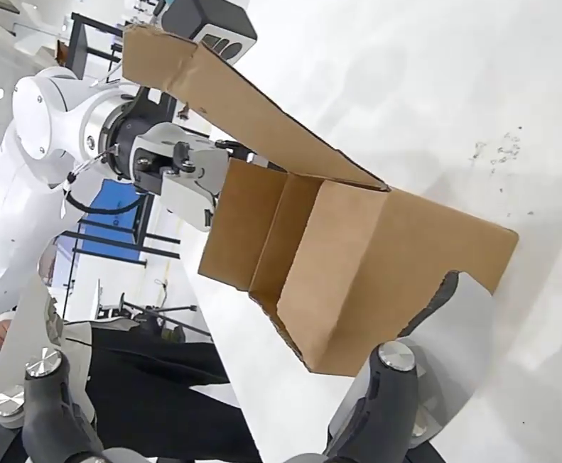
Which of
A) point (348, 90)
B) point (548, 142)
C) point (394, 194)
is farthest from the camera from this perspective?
point (348, 90)

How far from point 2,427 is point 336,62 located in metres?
0.358

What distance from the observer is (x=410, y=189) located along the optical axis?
8.89 inches

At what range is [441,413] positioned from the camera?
7.8cm

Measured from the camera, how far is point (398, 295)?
14.6cm

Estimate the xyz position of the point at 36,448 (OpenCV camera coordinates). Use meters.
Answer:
(-0.050, 0.044, 0.060)

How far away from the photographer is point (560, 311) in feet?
0.465

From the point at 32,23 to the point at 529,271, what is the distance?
585.5 centimetres

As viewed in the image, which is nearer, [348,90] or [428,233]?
[428,233]

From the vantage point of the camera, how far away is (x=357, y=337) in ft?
0.474

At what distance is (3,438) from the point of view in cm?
6.8

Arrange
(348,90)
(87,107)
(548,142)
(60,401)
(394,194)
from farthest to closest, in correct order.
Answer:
(348,90) > (87,107) > (548,142) > (394,194) > (60,401)

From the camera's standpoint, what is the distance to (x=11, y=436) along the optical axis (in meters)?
0.069

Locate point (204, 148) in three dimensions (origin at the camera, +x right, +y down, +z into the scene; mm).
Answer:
(-59, -59, 250)

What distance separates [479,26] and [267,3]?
0.456 m

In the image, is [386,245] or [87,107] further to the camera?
[87,107]

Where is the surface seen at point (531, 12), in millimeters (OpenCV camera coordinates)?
(122, -107, 181)

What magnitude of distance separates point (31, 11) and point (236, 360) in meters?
5.640

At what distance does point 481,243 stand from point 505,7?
0.134 metres

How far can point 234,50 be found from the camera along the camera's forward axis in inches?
10.03

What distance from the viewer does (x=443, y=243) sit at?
147mm

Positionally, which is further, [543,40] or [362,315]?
[543,40]

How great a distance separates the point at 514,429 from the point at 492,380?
0.067 ft
